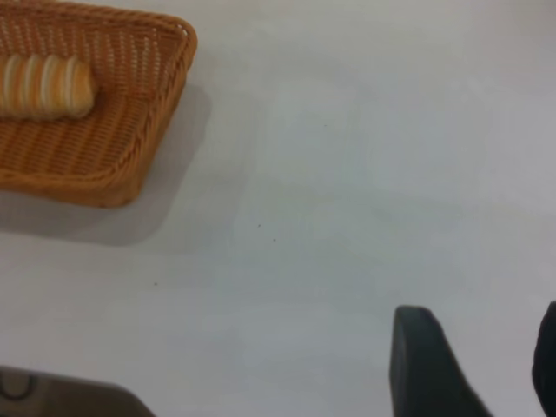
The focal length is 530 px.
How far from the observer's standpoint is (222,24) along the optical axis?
2.005 feet

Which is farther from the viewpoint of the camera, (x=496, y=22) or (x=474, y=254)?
(x=496, y=22)

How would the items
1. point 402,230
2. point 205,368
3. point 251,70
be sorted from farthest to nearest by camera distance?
point 251,70 → point 402,230 → point 205,368

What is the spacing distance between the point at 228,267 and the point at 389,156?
19.3 cm

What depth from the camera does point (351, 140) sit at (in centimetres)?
52.7

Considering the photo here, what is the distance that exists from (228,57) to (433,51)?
22.7 centimetres

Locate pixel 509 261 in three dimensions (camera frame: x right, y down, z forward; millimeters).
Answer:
(204, 43, 461)

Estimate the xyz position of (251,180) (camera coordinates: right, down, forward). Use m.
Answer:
(-0.021, -0.031, 0.503)

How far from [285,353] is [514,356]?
180 millimetres

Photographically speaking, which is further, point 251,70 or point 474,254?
point 251,70

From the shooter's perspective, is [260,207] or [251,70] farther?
[251,70]

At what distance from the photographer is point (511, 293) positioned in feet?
1.463

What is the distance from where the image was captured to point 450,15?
0.618 metres

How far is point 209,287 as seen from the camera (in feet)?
1.473

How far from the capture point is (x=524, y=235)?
18.62 inches

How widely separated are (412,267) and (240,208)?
16.2 cm

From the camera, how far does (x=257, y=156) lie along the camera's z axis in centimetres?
51.7

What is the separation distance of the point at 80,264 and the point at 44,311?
47 mm

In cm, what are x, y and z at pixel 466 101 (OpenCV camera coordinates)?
(20.1, -11.6, 55.2)

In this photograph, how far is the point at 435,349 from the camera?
0.337 ft

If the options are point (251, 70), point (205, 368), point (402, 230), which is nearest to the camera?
point (205, 368)

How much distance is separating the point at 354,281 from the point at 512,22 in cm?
38.0

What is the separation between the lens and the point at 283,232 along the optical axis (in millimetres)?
475
